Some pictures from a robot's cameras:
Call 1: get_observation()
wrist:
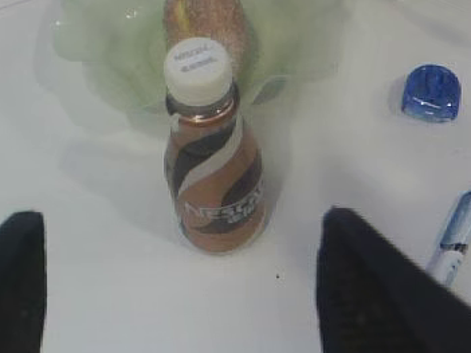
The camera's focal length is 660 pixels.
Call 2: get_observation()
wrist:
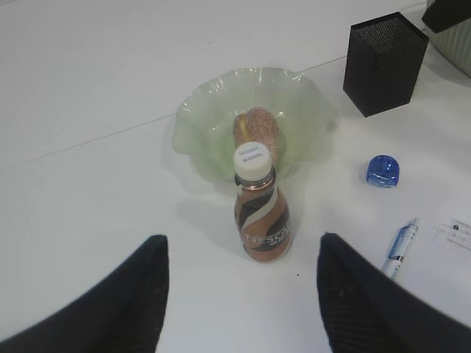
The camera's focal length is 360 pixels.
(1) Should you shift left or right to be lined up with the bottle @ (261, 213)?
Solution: right
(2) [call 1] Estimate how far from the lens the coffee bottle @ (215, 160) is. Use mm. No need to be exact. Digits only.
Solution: 343
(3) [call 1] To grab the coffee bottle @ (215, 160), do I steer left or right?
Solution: right
